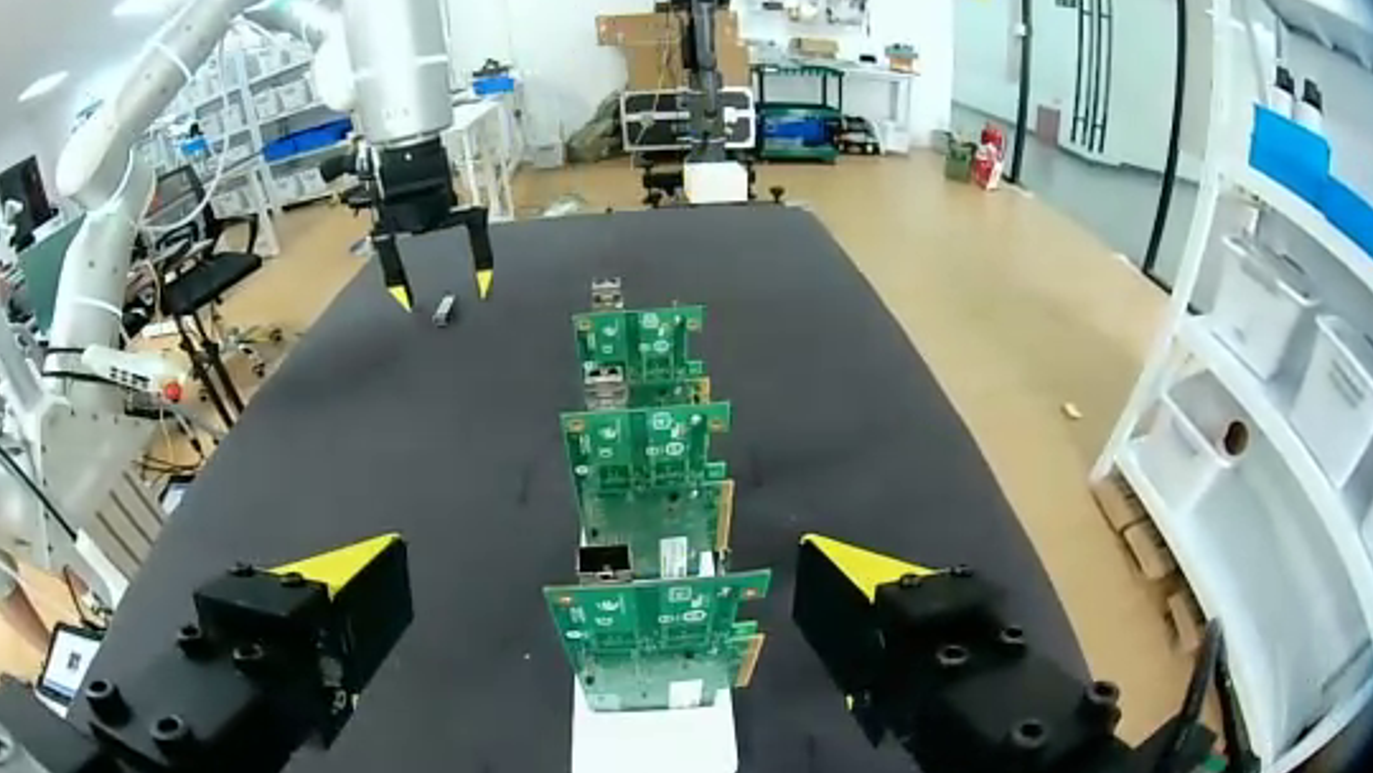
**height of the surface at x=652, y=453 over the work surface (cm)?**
12.5 cm.

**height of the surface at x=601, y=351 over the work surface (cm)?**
12.6 cm.

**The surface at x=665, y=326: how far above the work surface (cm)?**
13.7 cm.

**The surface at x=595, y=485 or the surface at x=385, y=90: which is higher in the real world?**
The surface at x=385, y=90.

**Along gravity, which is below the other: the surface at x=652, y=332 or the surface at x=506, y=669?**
The surface at x=506, y=669.

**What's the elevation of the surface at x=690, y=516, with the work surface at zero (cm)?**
8.1 cm.

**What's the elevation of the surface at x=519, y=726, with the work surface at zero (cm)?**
0.0 cm.

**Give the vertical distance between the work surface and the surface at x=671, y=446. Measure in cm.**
12.8 cm.

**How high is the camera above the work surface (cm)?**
27.6 cm.

